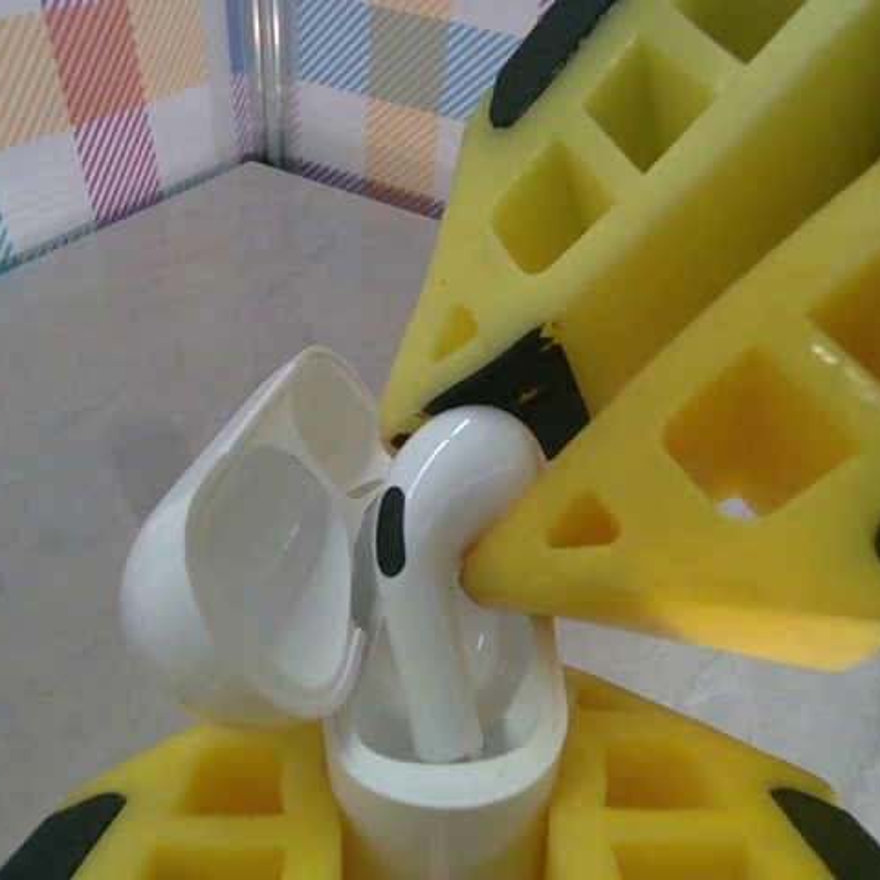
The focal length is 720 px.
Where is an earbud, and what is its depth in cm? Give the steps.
Position in the image: (440, 552)
Endpoints: (408, 722), (475, 407)
Size in the image = sqrt((475 - 408)^2 + (722 - 407)^2) = 322 px
True size: about 2.8 cm
Depth = focal length * true size / size in the image = 720 * 2.8 / 322 = 6.3 cm
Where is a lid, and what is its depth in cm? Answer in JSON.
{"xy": [239, 571], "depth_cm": 5.8}
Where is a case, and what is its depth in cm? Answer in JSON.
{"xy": [450, 780], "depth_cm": 5.4}
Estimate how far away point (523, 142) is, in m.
0.07
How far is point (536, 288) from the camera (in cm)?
6.4
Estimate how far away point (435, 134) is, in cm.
76.4
